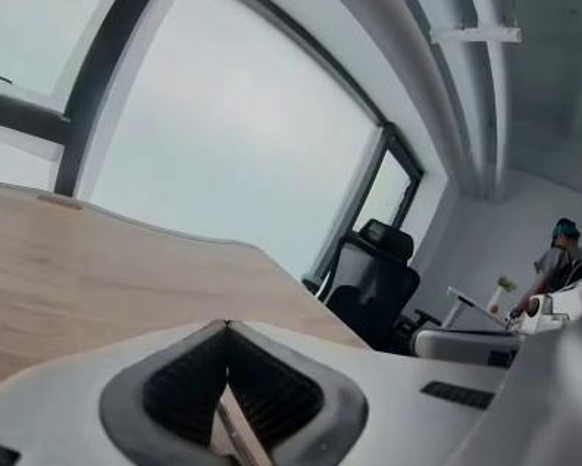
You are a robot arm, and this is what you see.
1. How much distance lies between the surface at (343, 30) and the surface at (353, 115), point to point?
0.6 m
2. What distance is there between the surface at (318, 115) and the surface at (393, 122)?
0.7 m
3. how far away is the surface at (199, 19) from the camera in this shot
0.6 m
